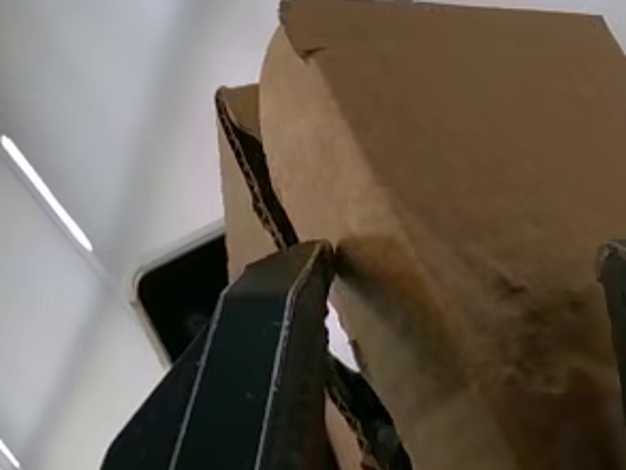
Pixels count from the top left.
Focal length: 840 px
Tell me the distance between the camera and point x=462, y=415.
A: 7 inches B: 4 inches C: 2 inches
=> B
camera to point x=607, y=197 distance pls
A: 5 inches B: 3 inches
=> A
What distance is there between point x=436, y=387 and point x=607, y=274?
A: 1 inch B: 2 inches
=> A
How far off is point x=533, y=285 from whoever took this picture?
A: 1 inch B: 4 inches C: 7 inches D: 2 inches
=> B
Estimate the distance between the camera and point x=189, y=359.
A: 3 inches B: 2 inches C: 1 inch D: 5 inches
=> A
Give the depth of point x=607, y=274 relative to the camera.
A: 2 inches B: 3 inches
=> B
